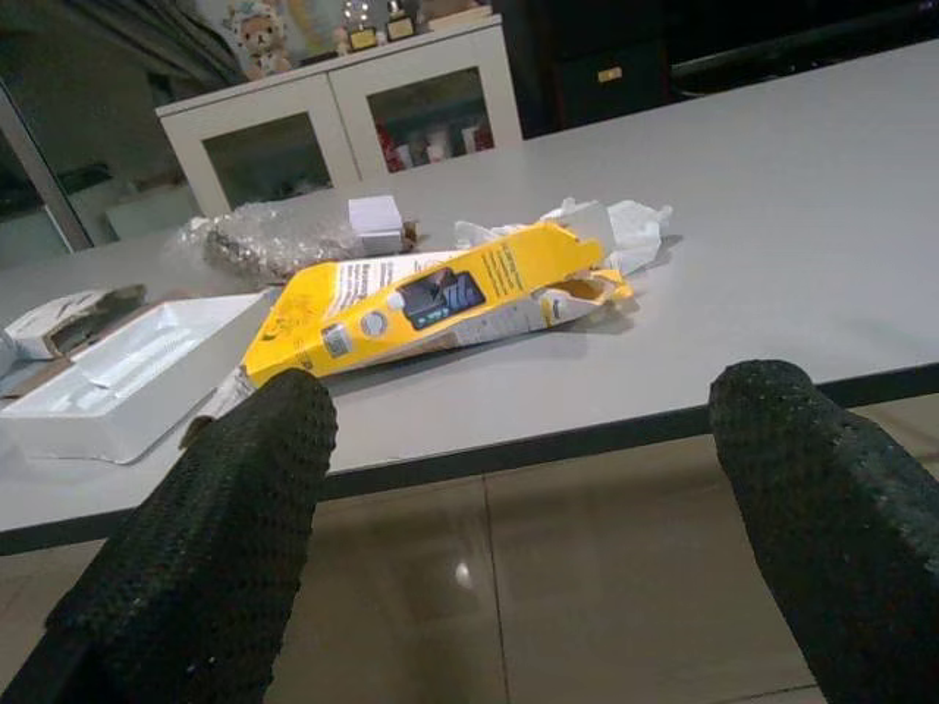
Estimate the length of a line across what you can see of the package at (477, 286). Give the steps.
Real size ≈ 20.6 cm
Edges: (256, 334), (599, 261)
Apparent size = sqrt((599 - 256)^2 + (334 - 261)^2) = 351 px
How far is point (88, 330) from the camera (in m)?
0.525
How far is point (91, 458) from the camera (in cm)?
33.2
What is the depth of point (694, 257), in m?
0.385
